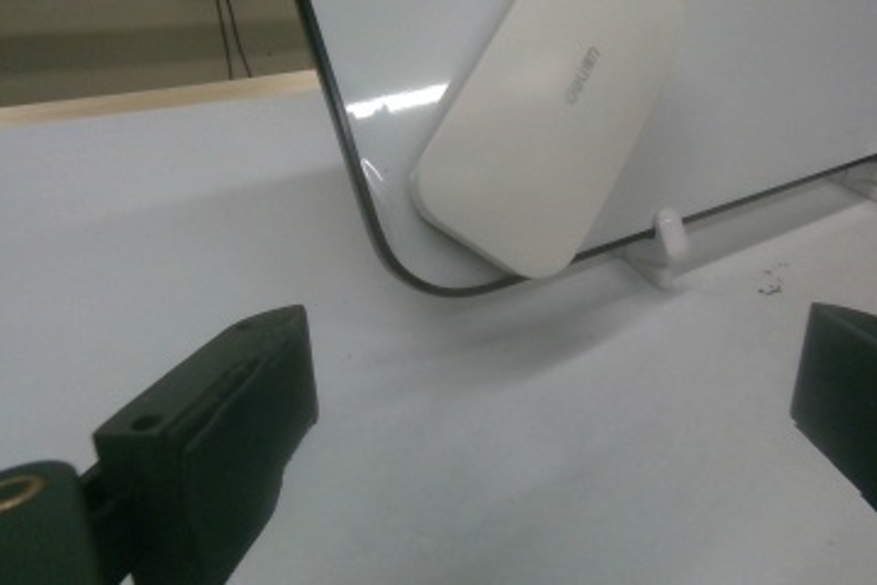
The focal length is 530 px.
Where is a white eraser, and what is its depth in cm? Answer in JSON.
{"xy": [532, 142], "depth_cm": 17.5}
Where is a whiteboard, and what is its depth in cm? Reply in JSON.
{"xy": [812, 79], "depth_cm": 26.7}
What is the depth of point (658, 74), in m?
0.191
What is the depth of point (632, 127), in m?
0.187
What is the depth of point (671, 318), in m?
0.227
